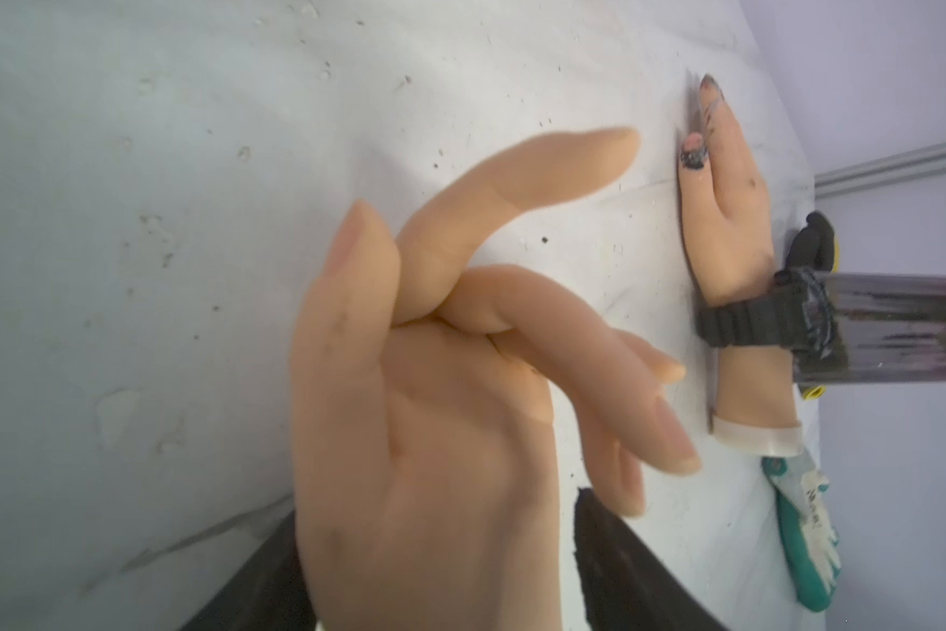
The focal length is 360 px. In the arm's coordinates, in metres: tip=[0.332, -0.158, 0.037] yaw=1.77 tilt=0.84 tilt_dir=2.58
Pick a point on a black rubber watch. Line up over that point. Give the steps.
Black rubber watch: at (790, 317)
Going straight down, the gripper lands at: (457, 508)
Error right in the picture ≈ 0.231 m
Error up in the picture ≈ 0.053 m
Picture right, in the arm's axes = (cos(yaw), sin(yaw)) = (cos(1.77), sin(1.77)) = (-0.198, 0.980)
Picture up, in the arm's axes = (-sin(yaw), cos(yaw)) = (-0.980, -0.198)
Move = error right * picture right + error up * picture up = 0.231 * (-0.198, 0.980) + 0.053 * (-0.980, -0.198) = (-0.098, 0.216) m
New position = tip + move = (0.332, -0.158) + (-0.098, 0.216) = (0.234, 0.058) m
Length of the move = sqrt((-0.098)^2 + 0.216^2) = 0.237 m
Lined up before the move (within 0.02 m)? 0.237 >= 0.02, so no
